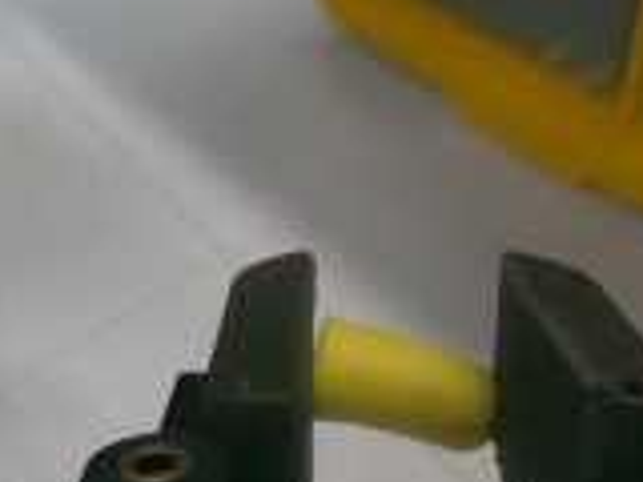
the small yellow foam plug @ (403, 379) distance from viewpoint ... 3.5 in
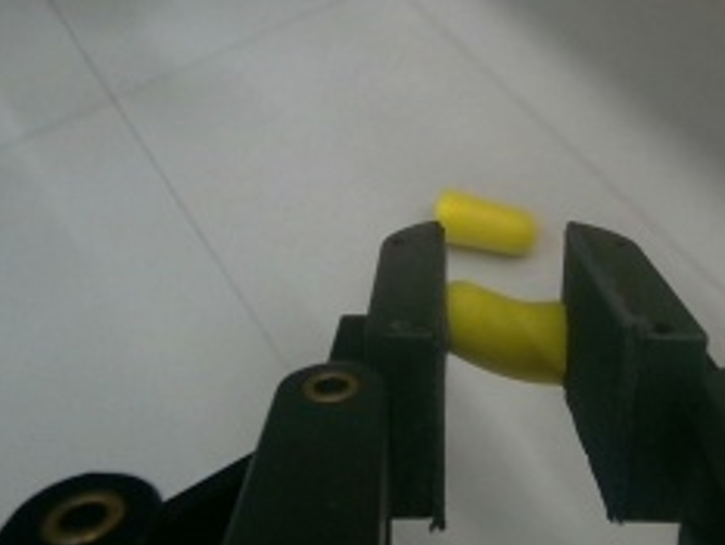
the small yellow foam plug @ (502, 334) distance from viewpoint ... 3.5 in
